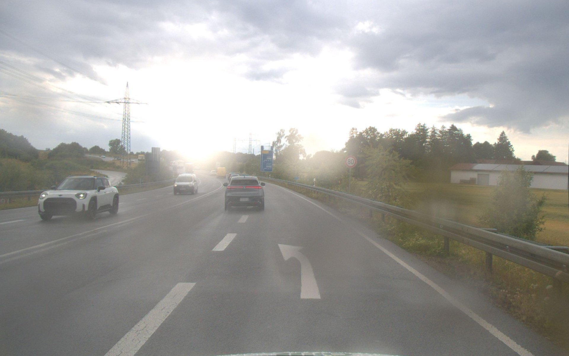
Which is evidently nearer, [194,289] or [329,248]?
[194,289]

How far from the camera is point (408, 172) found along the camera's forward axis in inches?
1766

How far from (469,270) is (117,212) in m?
16.0

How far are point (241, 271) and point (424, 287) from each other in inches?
111

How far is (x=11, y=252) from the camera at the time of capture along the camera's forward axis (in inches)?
379

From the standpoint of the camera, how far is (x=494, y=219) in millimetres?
22937

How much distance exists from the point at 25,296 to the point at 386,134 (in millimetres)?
20086

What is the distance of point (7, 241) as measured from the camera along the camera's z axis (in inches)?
448

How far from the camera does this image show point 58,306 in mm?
5691

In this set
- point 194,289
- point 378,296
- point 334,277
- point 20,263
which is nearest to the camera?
point 378,296

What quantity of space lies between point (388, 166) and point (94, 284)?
125 ft

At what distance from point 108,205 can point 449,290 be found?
49.9 feet

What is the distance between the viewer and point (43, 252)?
32.1 ft

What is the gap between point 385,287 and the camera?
6666 mm

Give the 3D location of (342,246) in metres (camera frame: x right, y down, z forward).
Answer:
(1.16, 1.48, 10.33)

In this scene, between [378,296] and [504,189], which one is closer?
[378,296]

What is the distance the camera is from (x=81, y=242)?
1104 cm

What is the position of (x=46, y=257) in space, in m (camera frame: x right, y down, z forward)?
(-4.49, 1.46, 8.84)

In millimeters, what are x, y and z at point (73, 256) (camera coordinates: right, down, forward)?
(-4121, 1485, 9142)

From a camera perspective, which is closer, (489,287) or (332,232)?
(489,287)

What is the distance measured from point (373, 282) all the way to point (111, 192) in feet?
47.9

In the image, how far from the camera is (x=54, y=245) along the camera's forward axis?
1054 cm

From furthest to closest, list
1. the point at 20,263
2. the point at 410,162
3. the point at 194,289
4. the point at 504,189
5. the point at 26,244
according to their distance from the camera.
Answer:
the point at 410,162
the point at 504,189
the point at 26,244
the point at 20,263
the point at 194,289
